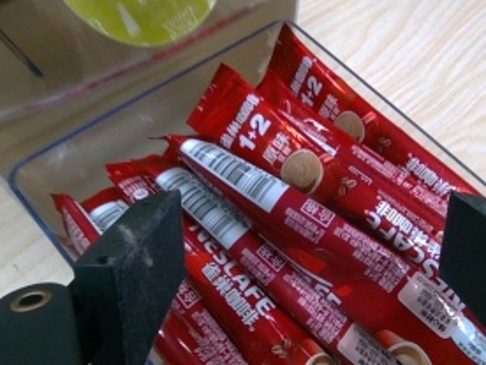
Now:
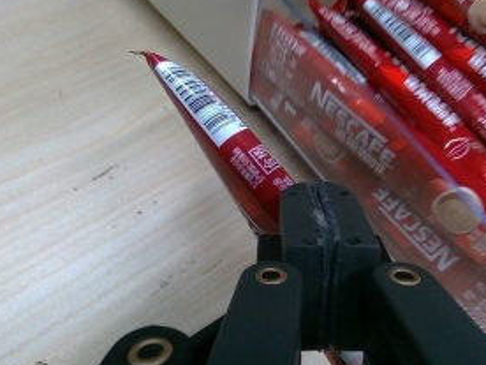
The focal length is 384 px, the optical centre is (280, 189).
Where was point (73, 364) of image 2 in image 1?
out of view
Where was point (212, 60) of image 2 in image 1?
hidden
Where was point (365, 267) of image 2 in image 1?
on the gripper
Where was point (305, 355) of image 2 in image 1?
out of view
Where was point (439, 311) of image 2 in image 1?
on the gripper
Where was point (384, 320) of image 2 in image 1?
on the gripper
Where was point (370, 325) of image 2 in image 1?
on the gripper
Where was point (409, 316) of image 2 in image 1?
on the gripper
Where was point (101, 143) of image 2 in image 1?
out of view
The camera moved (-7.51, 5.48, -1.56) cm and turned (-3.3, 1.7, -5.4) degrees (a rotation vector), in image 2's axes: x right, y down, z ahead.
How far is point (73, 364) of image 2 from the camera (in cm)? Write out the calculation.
Same point in image 1: out of view, so can't triangulate
Depth ≈ 13.4 cm
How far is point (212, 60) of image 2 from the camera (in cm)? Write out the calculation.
Same point in image 1: hidden, so can't triangulate
Depth ≈ 18.3 cm
